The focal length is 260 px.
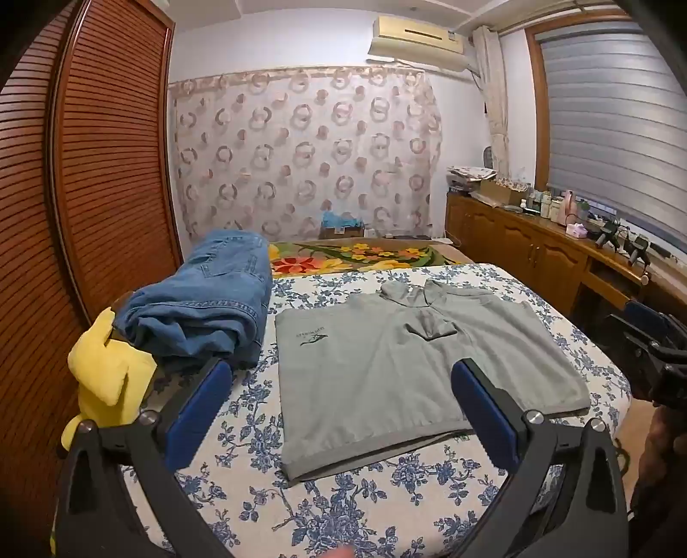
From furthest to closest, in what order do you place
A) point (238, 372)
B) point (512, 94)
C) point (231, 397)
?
1. point (512, 94)
2. point (238, 372)
3. point (231, 397)

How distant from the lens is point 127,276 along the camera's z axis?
725mm

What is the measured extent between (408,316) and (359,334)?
8.7 centimetres

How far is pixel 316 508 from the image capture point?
155mm

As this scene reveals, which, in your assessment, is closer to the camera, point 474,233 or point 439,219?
point 474,233

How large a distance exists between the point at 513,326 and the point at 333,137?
200.4 centimetres

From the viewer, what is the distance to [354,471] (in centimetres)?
18.8

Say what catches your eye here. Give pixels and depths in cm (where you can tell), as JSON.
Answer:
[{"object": "flowered blanket", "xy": [352, 256], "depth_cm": 138.6}, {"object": "bed", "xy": [365, 507], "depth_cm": 15.6}, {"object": "wooden cabinet", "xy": [537, 253], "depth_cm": 125.1}, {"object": "louvred wooden wardrobe", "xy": [86, 172]}, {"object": "grey garment", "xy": [365, 395], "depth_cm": 26.7}, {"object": "yellow cloth", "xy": [107, 378]}]

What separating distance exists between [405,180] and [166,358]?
7.216ft

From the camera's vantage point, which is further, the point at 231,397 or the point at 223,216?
the point at 223,216

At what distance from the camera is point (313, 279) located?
0.511 m

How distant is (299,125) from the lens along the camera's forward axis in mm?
1792

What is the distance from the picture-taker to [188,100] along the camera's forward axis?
148.8cm

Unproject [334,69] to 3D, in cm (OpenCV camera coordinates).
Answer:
(-5.4, -173.7, 159.5)

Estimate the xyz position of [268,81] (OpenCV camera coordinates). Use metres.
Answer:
(-0.581, -1.616, 1.569)

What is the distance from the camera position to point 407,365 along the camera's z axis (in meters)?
0.305

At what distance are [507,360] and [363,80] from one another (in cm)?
224.2

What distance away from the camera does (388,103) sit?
69.84 inches
